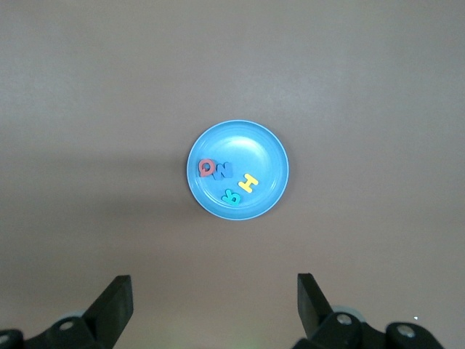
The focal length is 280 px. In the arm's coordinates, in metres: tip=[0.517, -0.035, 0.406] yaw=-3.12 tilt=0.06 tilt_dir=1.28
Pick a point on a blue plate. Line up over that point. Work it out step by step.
Blue plate: pixel (237, 163)
Where the gripper would land: (230, 170)
Offset right in the image ≈ 0.015 m
Offset up in the image ≈ 0.012 m
Image right, in the arm's axes = (cos(yaw), sin(yaw)) = (cos(-3.12), sin(-3.12)) = (-1.000, -0.022)
Image up, in the arm's axes = (-sin(yaw), cos(yaw)) = (0.022, -1.000)
Move = offset right * image right + offset up * image up = 0.015 * (-1.000, -0.022) + 0.012 * (0.022, -1.000) = (-0.015, -0.012) m
Goal = tip + move = (0.517, -0.035) + (-0.015, -0.012) = (0.502, -0.047) m
Distance to move = sqrt((-0.015)^2 + (-0.012)^2) = 0.019 m
Already lined up (within 0.02 m)? 0.019 < 0.02, so yes
